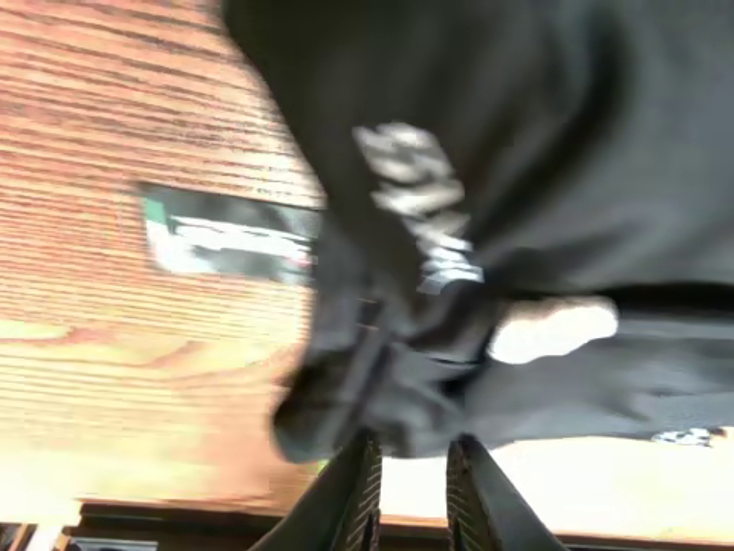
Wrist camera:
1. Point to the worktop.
66,140
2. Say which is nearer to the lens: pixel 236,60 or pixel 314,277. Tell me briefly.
Going with pixel 236,60.
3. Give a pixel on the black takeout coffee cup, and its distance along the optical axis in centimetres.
The camera can't see the black takeout coffee cup from here.
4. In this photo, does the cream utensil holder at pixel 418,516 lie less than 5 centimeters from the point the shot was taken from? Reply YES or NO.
This image doesn't seem to have a cream utensil holder in it.
